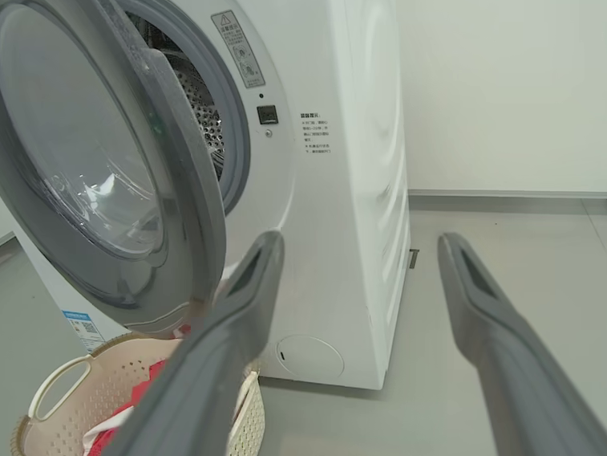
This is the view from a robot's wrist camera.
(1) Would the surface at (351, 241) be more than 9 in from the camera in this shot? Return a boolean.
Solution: True
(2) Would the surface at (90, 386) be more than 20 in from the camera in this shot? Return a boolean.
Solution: True
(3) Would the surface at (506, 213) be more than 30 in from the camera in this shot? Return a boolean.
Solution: True
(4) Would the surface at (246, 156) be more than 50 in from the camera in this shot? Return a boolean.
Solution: False
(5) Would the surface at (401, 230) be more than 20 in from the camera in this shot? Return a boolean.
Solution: True
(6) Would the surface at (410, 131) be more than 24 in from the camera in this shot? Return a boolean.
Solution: True
